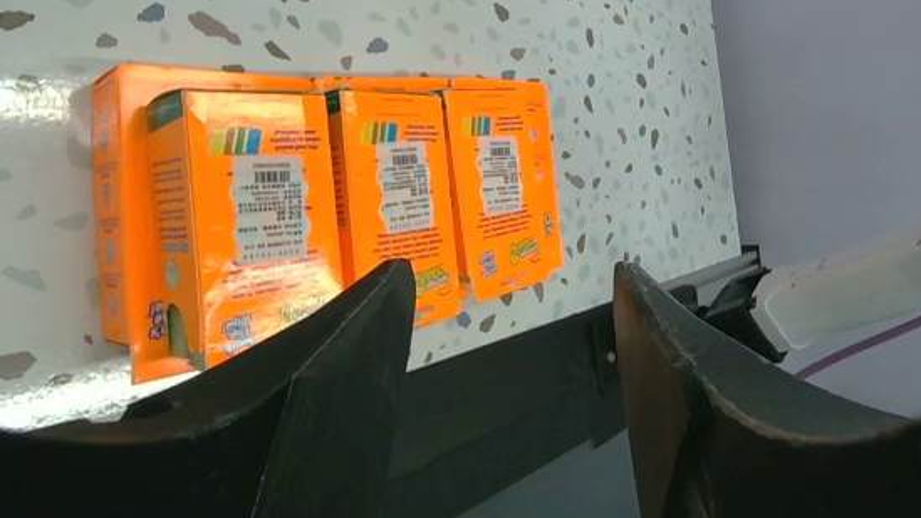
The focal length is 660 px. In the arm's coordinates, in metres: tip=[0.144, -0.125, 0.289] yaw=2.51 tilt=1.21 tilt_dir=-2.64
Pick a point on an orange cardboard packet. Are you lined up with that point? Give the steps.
Orange cardboard packet: at (240, 161)
Where the gripper would land if lowered vertically: (167, 270)
Error right in the image ~ 0.019 m
Error up in the image ~ 0.049 m
Image right, in the arm's axes = (cos(yaw), sin(yaw)) = (cos(2.51), sin(2.51)) = (-0.807, 0.590)
Image up, in the arm's axes = (-sin(yaw), cos(yaw)) = (-0.590, -0.807)
Move = error right * image right + error up * image up = 0.019 * (-0.807, 0.590) + 0.049 * (-0.590, -0.807) = (-0.044, -0.028) m
New position = tip + move = (0.144, -0.125) + (-0.044, -0.028) = (0.100, -0.153) m
Length of the move = sqrt((-0.044)**2 + (-0.028)**2) = 0.052 m
Lined up (within 0.02 m)? 0.052 >= 0.02, so no
